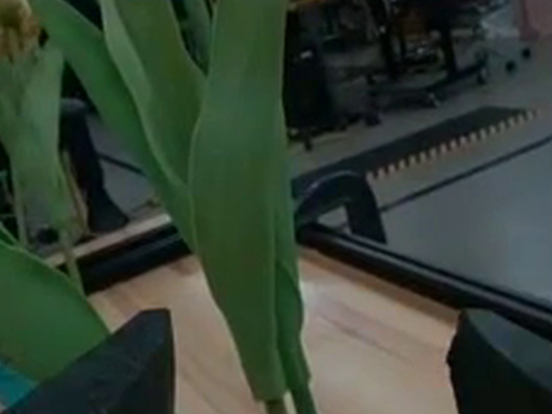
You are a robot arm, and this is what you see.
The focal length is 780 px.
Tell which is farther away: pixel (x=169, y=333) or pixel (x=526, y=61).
Pixel (x=526, y=61).
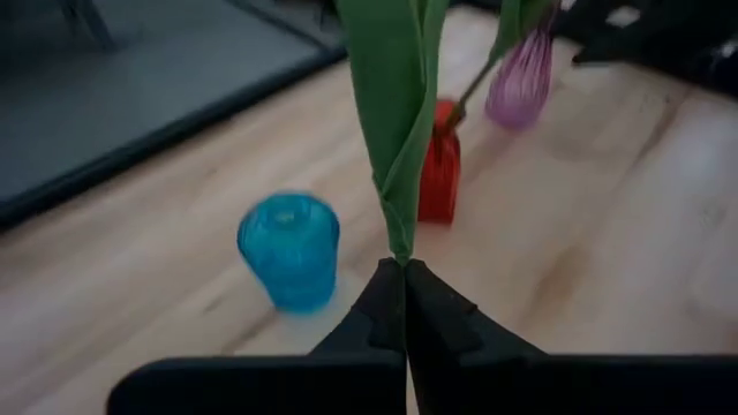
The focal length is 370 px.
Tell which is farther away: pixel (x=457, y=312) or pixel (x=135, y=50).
Pixel (x=135, y=50).
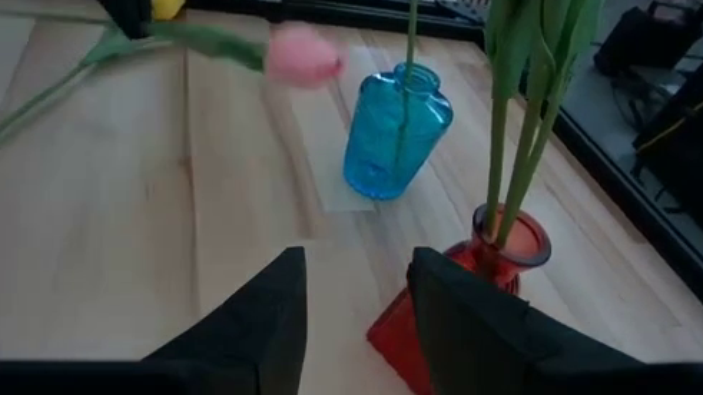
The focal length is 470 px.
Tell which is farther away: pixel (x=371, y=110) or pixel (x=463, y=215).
Pixel (x=463, y=215).
